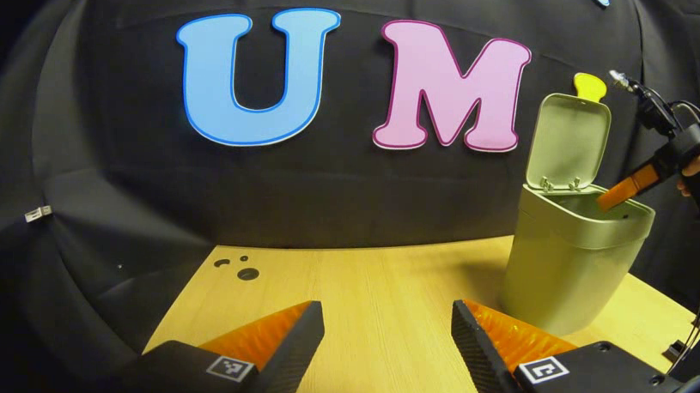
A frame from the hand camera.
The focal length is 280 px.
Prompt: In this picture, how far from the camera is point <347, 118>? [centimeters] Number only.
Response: 50.1

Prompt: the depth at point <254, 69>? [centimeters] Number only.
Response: 43.3

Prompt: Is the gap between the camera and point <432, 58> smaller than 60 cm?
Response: yes

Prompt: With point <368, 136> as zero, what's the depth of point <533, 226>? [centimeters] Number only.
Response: -14.7

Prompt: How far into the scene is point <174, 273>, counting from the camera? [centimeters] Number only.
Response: 61.5

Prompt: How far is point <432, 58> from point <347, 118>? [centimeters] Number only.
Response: 21.6

